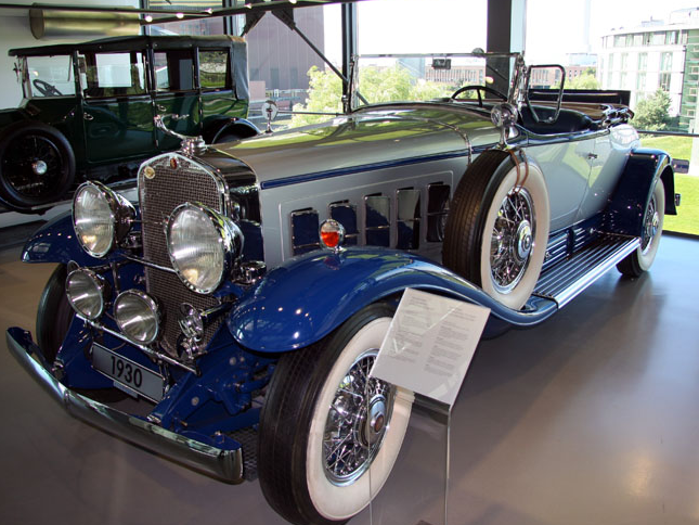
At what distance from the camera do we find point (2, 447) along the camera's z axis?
3040 mm

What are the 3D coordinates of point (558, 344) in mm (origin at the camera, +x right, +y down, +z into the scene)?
(1342, 525, 4045)

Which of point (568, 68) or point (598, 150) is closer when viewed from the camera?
point (598, 150)

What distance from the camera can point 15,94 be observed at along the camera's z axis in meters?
8.55

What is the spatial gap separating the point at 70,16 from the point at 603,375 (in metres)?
8.59

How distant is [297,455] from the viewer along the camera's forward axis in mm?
2160

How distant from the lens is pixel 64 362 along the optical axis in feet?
9.86

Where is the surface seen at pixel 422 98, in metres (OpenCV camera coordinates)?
(0.51, -1.16, 4.47)

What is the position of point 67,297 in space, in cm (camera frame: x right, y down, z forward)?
(-134, 17, 303)

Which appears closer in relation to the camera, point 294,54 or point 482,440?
point 482,440

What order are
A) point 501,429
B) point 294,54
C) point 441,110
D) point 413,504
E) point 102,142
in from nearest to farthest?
1. point 413,504
2. point 501,429
3. point 441,110
4. point 102,142
5. point 294,54

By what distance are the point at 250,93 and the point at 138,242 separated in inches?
265

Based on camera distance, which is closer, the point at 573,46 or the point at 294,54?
the point at 573,46

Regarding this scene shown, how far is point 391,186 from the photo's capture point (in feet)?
10.8

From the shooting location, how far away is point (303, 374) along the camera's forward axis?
2203 millimetres

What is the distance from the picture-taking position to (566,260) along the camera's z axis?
4.45 meters

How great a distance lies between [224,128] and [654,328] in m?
5.61

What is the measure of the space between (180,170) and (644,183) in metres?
3.79

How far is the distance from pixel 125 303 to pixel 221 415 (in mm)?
625

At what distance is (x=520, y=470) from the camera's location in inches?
110

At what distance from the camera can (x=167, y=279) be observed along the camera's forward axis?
292 centimetres

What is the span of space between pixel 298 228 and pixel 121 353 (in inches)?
40.6

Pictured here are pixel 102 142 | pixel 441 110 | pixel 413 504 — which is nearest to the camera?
pixel 413 504
